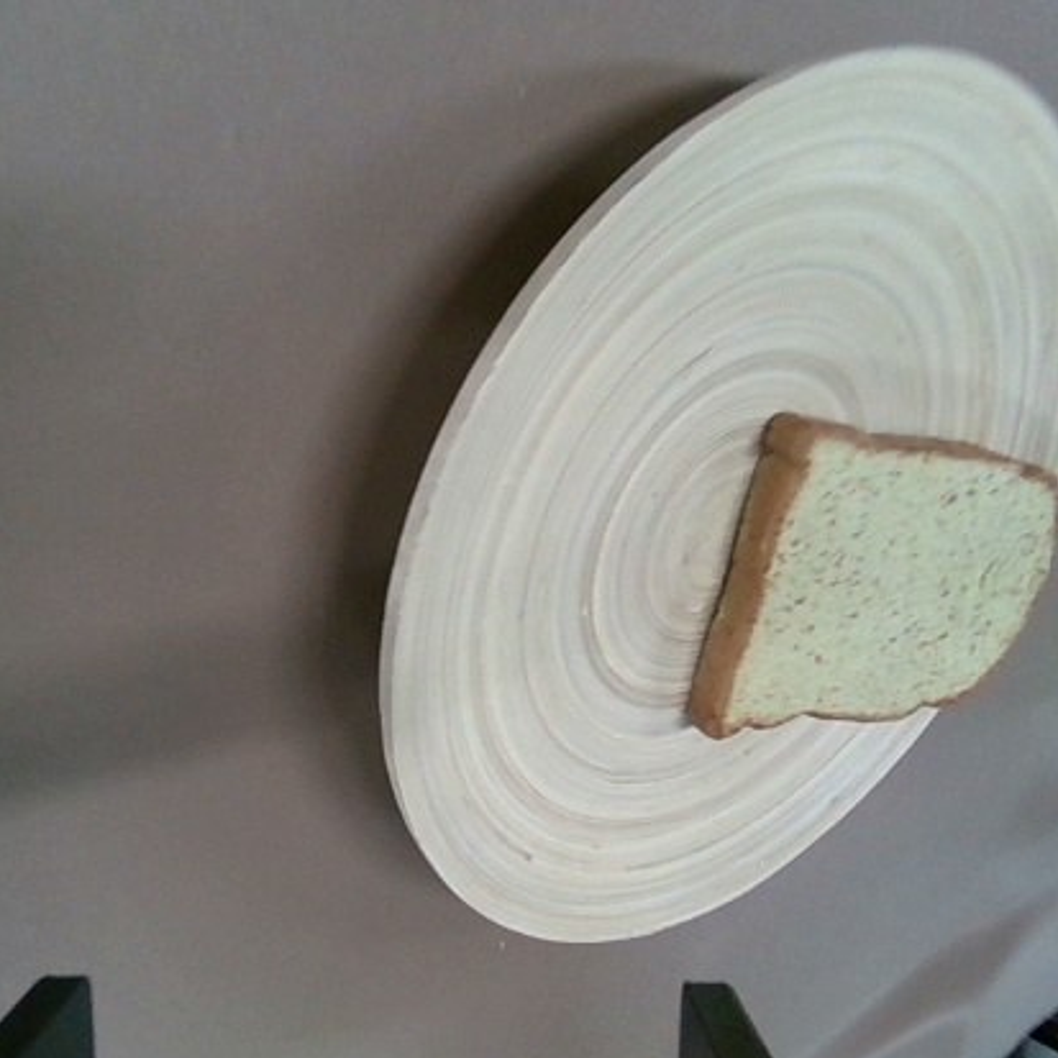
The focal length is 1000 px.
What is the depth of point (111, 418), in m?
0.220
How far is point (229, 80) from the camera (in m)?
0.202
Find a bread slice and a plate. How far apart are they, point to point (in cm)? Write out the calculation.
Bread slice: at (887, 575), depth ~ 34.9 cm
Plate: at (859, 244), depth ~ 29.1 cm
Difference across the image ~ 10.0 cm
Depth difference = 34.9 - 29.1 = 5.8 cm
Total distance = sqrt(difference across the image**2 + depth difference**2) = sqrt(10.0**2 + 5.8**2) = 11.6 cm
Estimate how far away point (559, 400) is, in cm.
24.9
